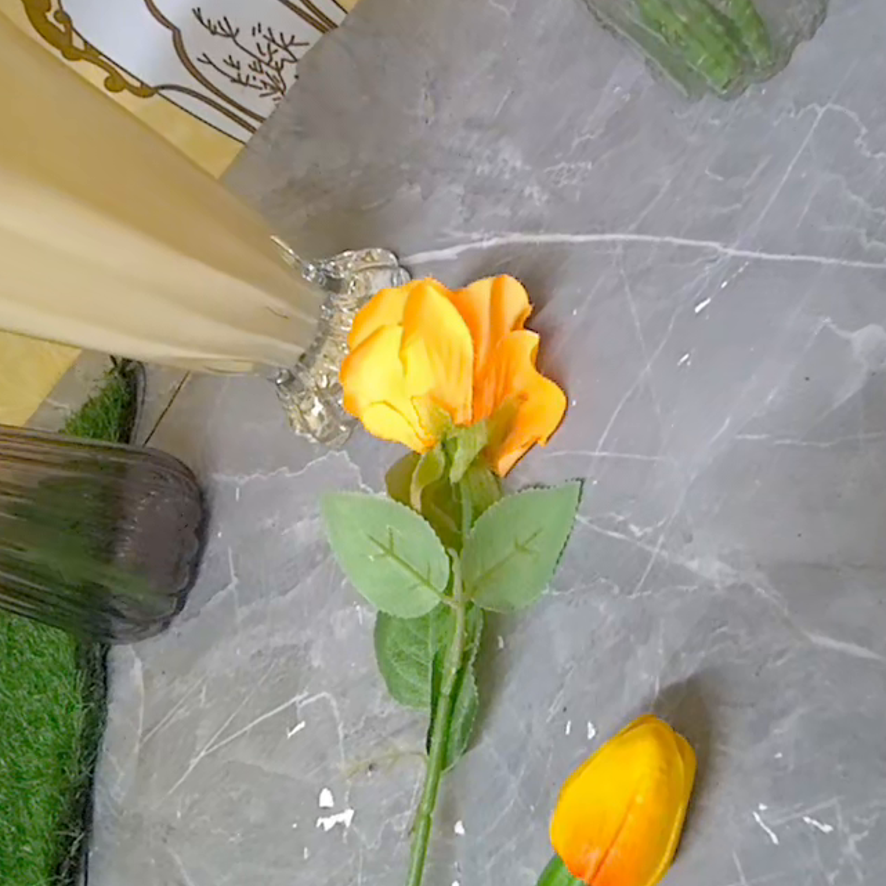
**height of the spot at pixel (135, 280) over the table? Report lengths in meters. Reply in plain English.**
Measured up from the table, the spot at pixel (135, 280) is at 0.111m.

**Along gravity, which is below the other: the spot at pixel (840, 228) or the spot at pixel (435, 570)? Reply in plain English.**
The one that's lower is the spot at pixel (840, 228).

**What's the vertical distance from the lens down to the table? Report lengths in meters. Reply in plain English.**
The lens's height over the table is 0.228m.

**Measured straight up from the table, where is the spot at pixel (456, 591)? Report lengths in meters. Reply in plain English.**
Measured up from the table, the spot at pixel (456, 591) is at 0.019m.

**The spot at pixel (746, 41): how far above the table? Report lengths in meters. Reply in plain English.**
The spot at pixel (746, 41) is 0.015m above the table.

